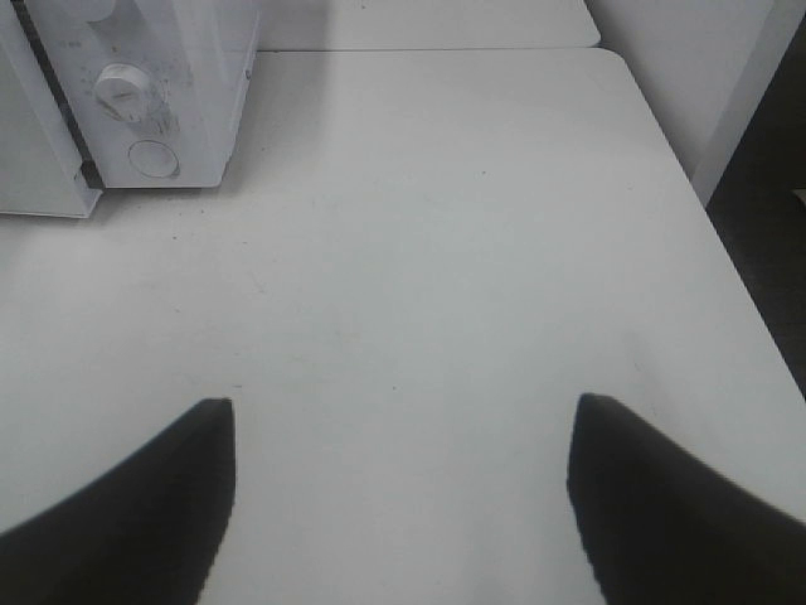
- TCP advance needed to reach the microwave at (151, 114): 37.7 cm
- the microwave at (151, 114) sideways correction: Left by 17.5 cm
